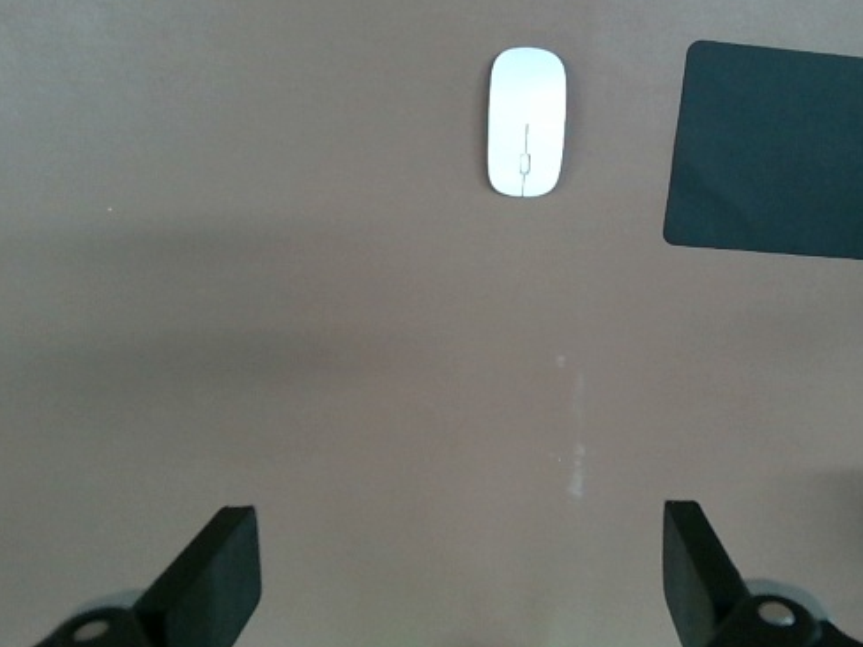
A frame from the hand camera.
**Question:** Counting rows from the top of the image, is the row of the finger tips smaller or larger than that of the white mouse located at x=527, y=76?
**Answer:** Larger.

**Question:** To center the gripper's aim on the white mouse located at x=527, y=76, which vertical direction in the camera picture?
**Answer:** Up.

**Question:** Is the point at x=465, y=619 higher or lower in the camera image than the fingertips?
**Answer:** Lower.

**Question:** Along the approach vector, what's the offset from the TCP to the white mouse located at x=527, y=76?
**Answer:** 36.9 cm.

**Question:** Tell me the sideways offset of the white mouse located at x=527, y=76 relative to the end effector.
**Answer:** Right: 2.5 cm.

